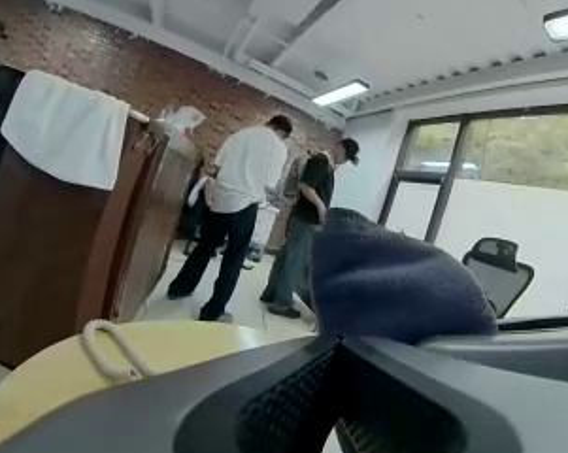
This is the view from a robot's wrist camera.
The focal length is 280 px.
Report the depth value at the cloth at [387, 280]. [meters] Format: JSON

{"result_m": 0.12}

I'd like to know the distance between the surface at [99, 29] and the cloth at [387, 280]. [meters] Format: JSON

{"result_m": 4.87}

Say the depth of the surface at [376, 116]. [meters] Format: JSON

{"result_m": 3.88}

What's the z-distance of the surface at [508, 302] from the camera? [meters] Format: JSON

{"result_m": 1.21}

How far into the scene is the surface at [85, 116], counting from the camera? [meters] Format: JSON

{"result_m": 0.64}

